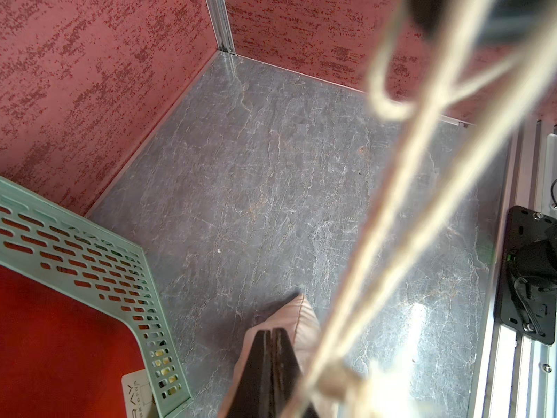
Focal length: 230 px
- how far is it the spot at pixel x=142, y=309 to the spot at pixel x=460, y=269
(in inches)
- Around 20 in, point to point.
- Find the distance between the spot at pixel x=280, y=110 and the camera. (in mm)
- 553 mm or so.
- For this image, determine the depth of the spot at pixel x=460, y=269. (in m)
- Around 0.40 m.
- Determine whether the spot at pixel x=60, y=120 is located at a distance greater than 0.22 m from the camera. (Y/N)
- Y
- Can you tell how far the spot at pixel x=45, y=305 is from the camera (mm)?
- I'd estimate 216 mm.
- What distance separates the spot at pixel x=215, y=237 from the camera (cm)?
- Depth: 44 cm.
